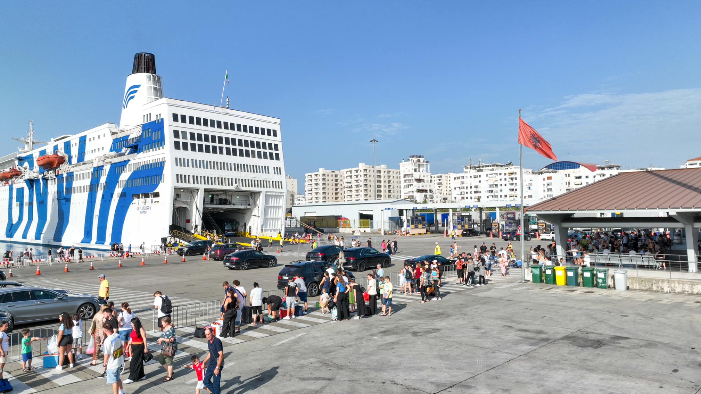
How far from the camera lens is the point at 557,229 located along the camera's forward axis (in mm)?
26072

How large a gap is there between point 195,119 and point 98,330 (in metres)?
50.7

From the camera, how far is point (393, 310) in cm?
1708

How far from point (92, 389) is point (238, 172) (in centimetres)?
5355

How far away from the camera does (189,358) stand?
1158 cm

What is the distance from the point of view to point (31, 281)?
28.3 meters

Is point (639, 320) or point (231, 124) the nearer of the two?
point (639, 320)

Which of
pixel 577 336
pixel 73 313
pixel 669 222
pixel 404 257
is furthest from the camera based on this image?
pixel 404 257

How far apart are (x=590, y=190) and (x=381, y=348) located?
20.7m

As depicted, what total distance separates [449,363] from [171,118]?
2089 inches

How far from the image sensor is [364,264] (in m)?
29.9

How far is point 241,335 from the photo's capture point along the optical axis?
13.7 metres

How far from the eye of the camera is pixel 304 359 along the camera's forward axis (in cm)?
1105

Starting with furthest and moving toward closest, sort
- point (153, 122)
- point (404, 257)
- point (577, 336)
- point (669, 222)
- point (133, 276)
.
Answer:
point (153, 122), point (404, 257), point (133, 276), point (669, 222), point (577, 336)

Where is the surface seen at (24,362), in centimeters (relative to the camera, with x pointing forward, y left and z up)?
(1085, 756, -385)

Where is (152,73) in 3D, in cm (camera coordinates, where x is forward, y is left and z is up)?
(7113, 3014, 1874)

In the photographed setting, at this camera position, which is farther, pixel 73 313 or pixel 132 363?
pixel 73 313

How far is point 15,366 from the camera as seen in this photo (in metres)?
11.3

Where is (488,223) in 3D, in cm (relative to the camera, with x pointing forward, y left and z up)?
(7930, -2347, -443)

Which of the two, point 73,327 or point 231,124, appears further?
point 231,124

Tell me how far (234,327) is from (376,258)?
59.7 feet

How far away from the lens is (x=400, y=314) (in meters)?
16.3

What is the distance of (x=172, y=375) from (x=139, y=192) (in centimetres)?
5516
